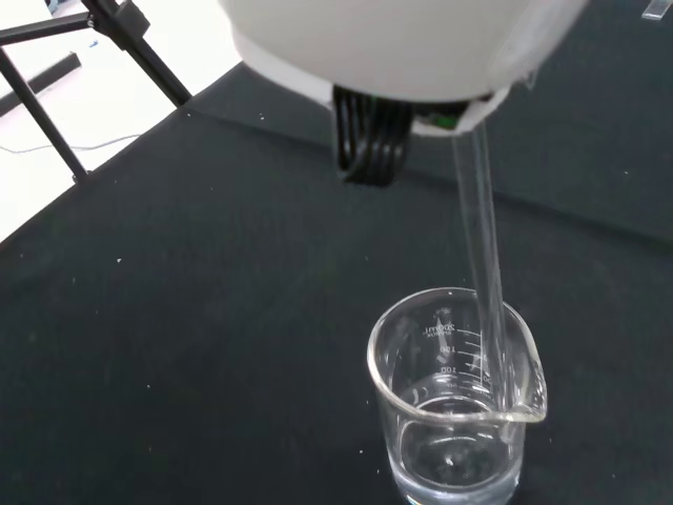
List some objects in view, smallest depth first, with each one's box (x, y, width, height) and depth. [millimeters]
1. clear glass beaker: [367, 288, 180, 217]; 297 mm
2. black metal stand: [0, 0, 191, 182]; 583 mm

